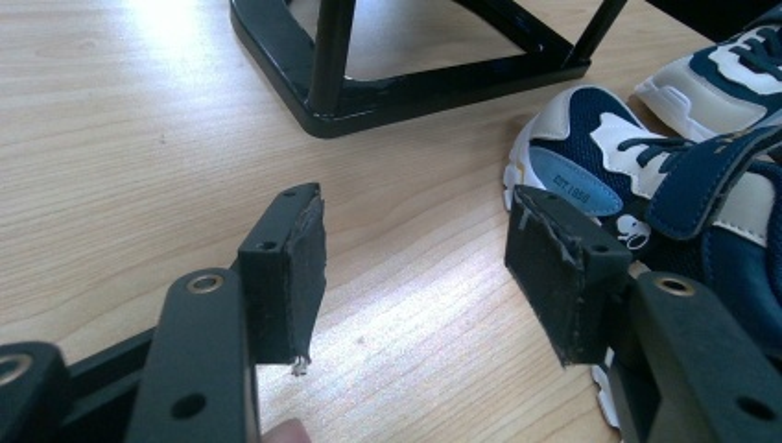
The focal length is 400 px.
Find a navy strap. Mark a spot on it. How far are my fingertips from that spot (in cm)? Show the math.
Where the fingertips would meet: pixel (426, 228), depth ≈ 11.2 cm
Navy strap: pixel (707, 170), depth ≈ 13.4 cm
Forward = object depth - fingertip depth = 13.4 - 11.2 = 2.2 cm
Right of the fingertips ≈ 9.7 cm
Down from the fingertips ≈ -1.9 cm
Straight-line distance = sqrt(forward^2 + right^2 + down^2) = sqrt(2.2^2 + 9.7^2 + (-1.9)^2) = 10.1 cm
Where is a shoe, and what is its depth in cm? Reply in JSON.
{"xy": [712, 95], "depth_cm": 28.3}
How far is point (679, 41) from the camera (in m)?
0.464
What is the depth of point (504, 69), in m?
0.296
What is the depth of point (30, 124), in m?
0.183
